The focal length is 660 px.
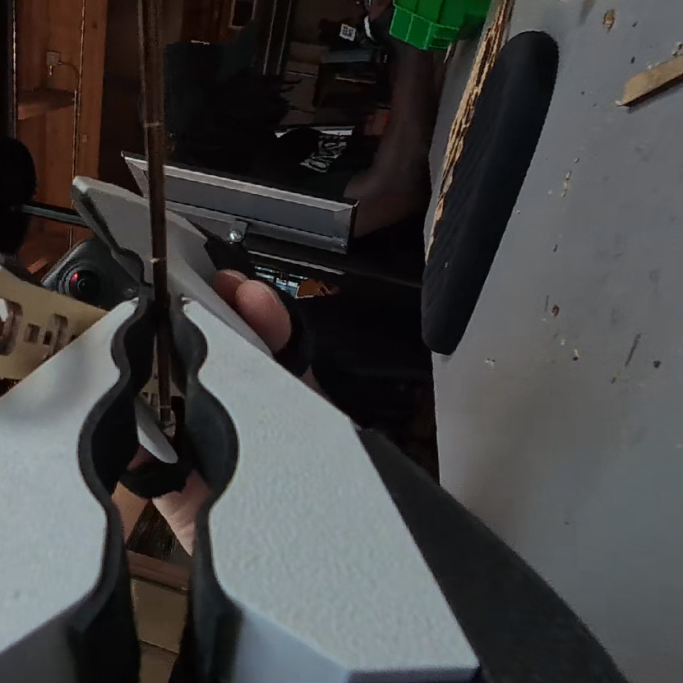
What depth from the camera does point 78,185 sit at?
147 millimetres

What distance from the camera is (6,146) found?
1871mm

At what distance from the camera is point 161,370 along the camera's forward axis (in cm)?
13.8

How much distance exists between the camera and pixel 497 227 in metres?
0.391

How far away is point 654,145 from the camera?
0.226 meters

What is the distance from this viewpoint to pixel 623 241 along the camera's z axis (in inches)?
8.99

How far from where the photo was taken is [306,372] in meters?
0.254
